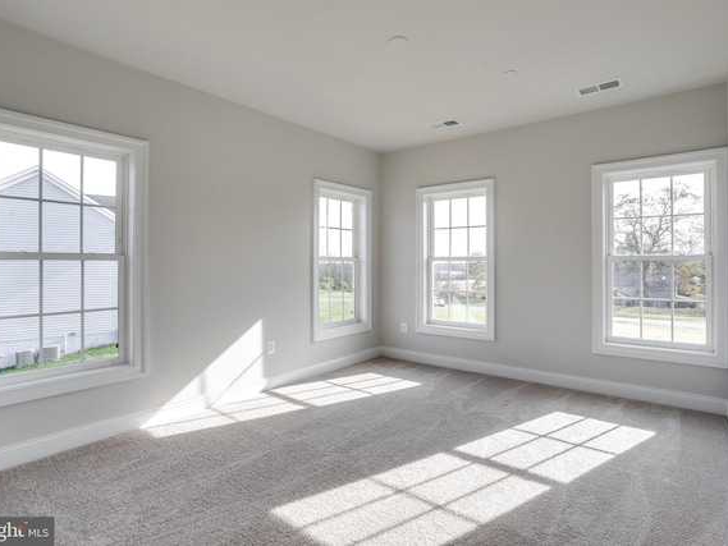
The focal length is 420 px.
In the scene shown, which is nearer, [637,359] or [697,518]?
[697,518]

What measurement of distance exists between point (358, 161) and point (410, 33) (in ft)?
8.51

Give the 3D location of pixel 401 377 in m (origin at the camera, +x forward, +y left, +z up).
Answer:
(4.58, -0.41, -1.16)

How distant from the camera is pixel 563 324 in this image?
4158 mm

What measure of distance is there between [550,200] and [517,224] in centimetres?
41

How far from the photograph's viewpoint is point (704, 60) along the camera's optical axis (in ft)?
9.74

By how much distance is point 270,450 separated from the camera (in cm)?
283

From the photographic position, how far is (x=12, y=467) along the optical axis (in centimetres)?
261

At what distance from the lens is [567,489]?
2296 mm

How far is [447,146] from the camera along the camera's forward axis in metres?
4.98

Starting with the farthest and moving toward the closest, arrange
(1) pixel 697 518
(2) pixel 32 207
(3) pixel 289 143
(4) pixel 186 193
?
(3) pixel 289 143 → (4) pixel 186 193 → (2) pixel 32 207 → (1) pixel 697 518

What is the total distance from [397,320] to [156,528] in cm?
379

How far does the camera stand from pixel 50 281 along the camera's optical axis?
2.88 meters

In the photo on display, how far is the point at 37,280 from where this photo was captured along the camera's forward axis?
2.82 meters

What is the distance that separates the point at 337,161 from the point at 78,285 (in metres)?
2.95

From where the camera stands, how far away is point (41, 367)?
9.31ft

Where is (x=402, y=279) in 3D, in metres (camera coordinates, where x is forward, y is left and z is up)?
(5.39, -0.50, -0.08)

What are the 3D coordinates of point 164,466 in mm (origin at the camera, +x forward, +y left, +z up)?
(2631, 1242, -1205)

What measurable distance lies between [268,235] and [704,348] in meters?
4.06

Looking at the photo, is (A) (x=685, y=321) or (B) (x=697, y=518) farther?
(A) (x=685, y=321)

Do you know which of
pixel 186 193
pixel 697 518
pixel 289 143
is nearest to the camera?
pixel 697 518

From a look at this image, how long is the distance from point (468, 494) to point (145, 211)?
297 cm

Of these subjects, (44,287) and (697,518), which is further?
(44,287)
